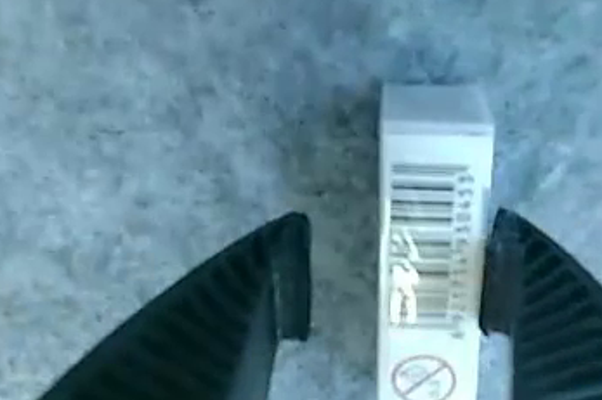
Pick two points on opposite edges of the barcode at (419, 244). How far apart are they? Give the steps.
Actual size ≈ 1.2 cm
Endpoints: (389, 244), (464, 246)
Size in the image = √((464 - 389)² + (246 - 244)²) = 75 px
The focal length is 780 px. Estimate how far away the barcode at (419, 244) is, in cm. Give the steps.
Depth = focal length × actual size / size in the image = 780 × 1.2 / 75 = 12.5 cm
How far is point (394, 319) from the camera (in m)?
0.127
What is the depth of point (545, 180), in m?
0.133
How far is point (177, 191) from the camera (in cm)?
13.3
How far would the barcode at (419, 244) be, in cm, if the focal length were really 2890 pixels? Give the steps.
Depth = focal length × actual size / size in the image = 2890 × 1.2 / 75 = 46.2 cm
